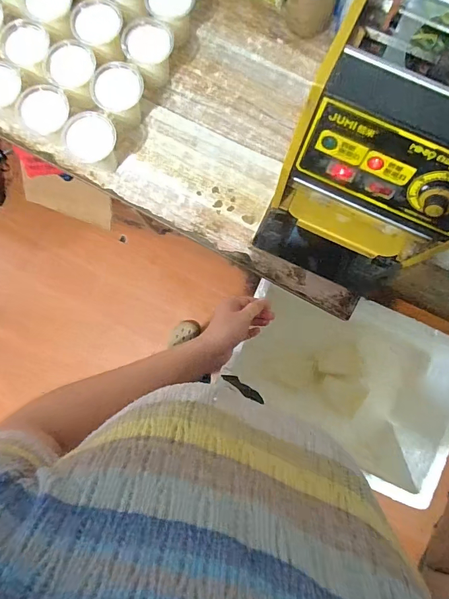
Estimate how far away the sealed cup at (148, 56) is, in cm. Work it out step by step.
Endpoints: (148, 17), (148, 86)
Actual size ≈ 12.9 cm
Size in pixels = 86 - 17 = 69 px
Focal length ≈ 380 px
Distance from the camera = focal length · actual size / size in pixels = 380 · 12.9 / 69 = 71.0 cm
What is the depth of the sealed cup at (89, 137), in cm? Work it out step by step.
Endpoints: (89, 111), (89, 165)
Actual size ≈ 9.9 cm
Size in pixels = 165 - 111 = 54 px
Distance from the camera = focal length · actual size / size in pixels = 380 · 9.9 / 54 = 69.7 cm
